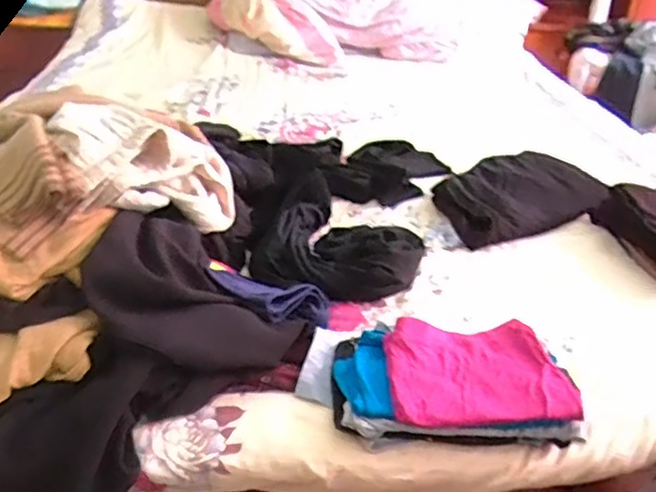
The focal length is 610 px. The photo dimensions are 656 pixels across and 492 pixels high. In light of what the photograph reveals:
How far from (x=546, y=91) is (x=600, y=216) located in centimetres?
89.5

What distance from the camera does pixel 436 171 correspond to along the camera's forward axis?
1.25 m

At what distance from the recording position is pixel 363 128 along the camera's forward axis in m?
1.52

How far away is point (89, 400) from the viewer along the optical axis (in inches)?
23.56

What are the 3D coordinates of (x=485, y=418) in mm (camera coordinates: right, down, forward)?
(155, 170, 601)

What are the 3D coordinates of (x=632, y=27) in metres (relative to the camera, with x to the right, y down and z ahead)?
(1.076, -0.771, 2.168)

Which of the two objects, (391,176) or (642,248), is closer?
(642,248)

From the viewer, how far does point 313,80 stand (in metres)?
1.77

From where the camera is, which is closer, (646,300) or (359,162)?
(646,300)

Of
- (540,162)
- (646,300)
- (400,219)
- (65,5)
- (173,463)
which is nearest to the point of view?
(173,463)

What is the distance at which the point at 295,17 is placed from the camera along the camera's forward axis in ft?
6.49

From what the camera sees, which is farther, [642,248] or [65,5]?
[65,5]

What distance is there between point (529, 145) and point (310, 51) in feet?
2.49

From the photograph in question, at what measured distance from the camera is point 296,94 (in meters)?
1.67

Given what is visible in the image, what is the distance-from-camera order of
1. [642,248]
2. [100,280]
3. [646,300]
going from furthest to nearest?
[642,248]
[646,300]
[100,280]

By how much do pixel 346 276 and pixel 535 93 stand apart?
126.5cm

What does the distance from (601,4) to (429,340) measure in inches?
77.24

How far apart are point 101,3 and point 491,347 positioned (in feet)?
6.47

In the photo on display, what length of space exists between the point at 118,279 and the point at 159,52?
4.812 ft

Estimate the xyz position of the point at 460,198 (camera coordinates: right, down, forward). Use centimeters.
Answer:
(23.0, -8.3, 106.4)

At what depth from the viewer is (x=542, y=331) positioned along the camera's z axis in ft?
2.59

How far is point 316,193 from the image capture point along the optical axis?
1019mm

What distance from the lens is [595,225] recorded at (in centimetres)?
104.2
